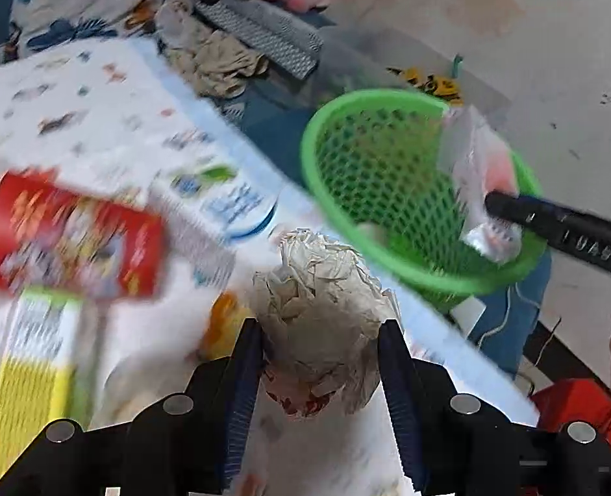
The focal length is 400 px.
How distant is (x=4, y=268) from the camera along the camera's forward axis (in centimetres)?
17.2

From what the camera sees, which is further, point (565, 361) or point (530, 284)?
point (565, 361)

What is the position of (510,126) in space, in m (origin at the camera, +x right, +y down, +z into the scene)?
(0.526, -0.309, 0.899)

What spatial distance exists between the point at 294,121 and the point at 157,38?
1.536 feet

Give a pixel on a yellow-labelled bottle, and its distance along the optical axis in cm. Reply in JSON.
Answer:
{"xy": [39, 373], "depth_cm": 14.7}

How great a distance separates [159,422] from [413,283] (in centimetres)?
25.8

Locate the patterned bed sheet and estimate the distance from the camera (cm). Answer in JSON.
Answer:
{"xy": [91, 100], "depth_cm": 37.1}

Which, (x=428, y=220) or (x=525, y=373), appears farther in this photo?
(x=525, y=373)

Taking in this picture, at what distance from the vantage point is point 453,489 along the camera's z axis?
63 mm

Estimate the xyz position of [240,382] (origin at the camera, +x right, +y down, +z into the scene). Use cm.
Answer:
(-1.6, 3.3, 9.2)

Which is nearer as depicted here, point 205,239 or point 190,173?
point 205,239

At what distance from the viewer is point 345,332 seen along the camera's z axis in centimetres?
11.1

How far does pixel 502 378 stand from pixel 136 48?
0.575 m

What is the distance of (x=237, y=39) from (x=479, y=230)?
3.600 ft

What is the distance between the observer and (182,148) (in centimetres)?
35.3

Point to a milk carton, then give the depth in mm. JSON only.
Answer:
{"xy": [221, 204], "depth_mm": 258}

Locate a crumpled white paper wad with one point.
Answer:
(319,289)

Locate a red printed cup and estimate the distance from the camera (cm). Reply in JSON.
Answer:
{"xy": [72, 243], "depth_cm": 18.9}

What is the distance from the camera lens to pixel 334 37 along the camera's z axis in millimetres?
856

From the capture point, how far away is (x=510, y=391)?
267mm

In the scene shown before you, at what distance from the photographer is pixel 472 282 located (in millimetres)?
307

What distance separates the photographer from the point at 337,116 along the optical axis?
1.370 feet
